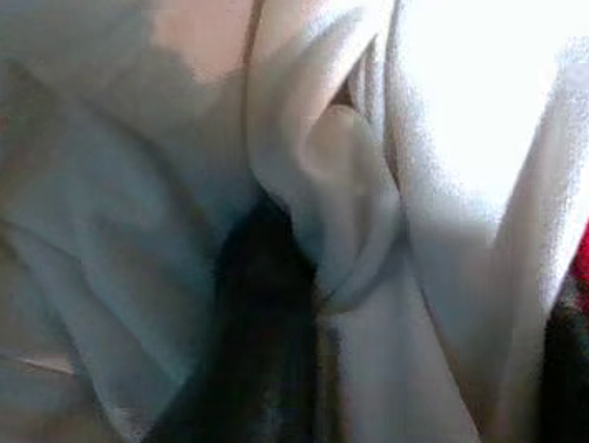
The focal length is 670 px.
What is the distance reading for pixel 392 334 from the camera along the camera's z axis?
7.4cm

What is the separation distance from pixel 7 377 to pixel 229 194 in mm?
41

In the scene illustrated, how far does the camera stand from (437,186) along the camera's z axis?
0.245ft

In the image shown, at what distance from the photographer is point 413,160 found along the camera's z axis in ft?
0.248

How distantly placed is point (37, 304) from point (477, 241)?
6.2 centimetres

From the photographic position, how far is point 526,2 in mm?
76

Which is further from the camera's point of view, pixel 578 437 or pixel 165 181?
pixel 165 181

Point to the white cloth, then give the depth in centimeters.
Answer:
(321, 100), 7.8 centimeters

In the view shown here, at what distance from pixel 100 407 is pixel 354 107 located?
0.174ft

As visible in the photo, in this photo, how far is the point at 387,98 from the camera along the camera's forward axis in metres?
0.078

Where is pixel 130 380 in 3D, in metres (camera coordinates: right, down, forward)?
(-0.022, 0.021, 0.091)

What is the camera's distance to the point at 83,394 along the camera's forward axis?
0.314 feet

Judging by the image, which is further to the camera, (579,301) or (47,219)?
(47,219)

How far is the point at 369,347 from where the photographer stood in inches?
2.91

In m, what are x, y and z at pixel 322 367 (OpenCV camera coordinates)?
(0.003, 0.016, 0.076)

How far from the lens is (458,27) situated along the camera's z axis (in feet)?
0.250

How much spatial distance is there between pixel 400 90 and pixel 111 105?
0.116ft
